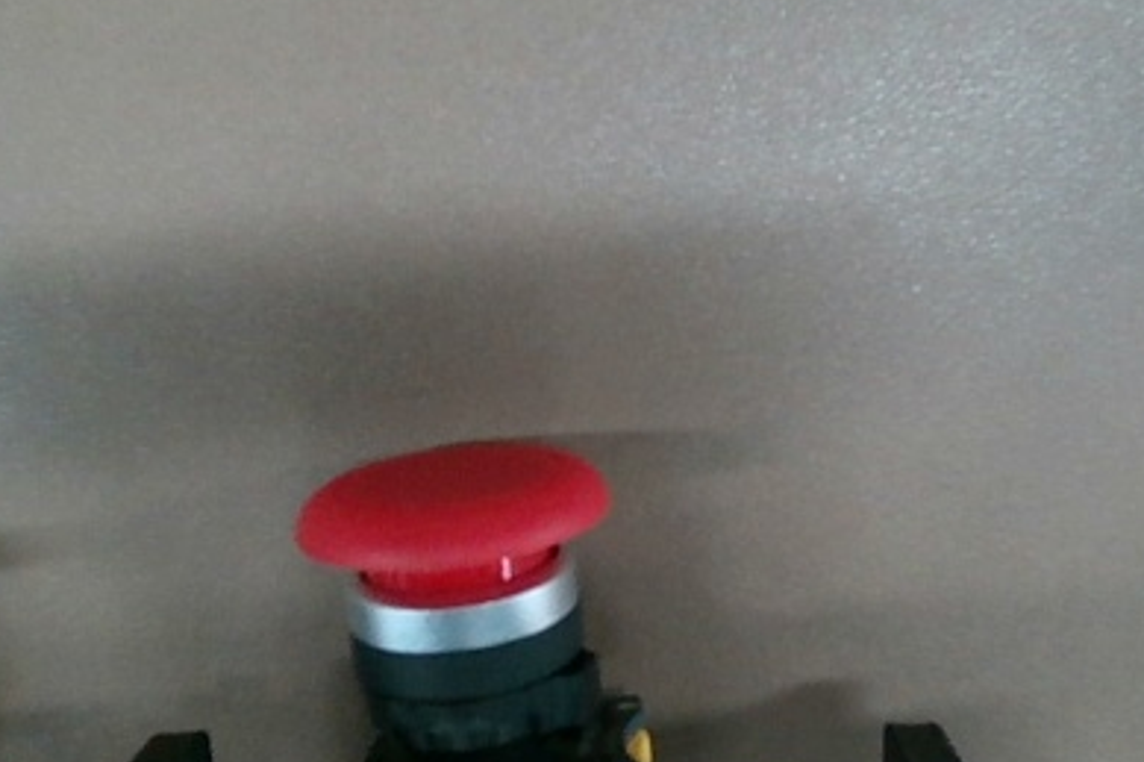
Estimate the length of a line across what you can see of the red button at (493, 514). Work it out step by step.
Real size ≈ 4.0 cm
Edges: (301, 514), (607, 514)
Apparent size = 607 - 301 = 306 px
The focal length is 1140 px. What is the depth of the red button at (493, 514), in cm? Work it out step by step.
Depth = focal length * real size / apparent size = 1140 * 4.0 / 306 = 14.9 cm
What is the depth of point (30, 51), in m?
0.160
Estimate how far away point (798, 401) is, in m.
0.163
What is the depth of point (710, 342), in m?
0.162
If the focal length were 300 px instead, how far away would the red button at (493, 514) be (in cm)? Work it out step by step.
Depth = focal length * real size / apparent size = 300 * 4.0 / 306 = 3.9 cm
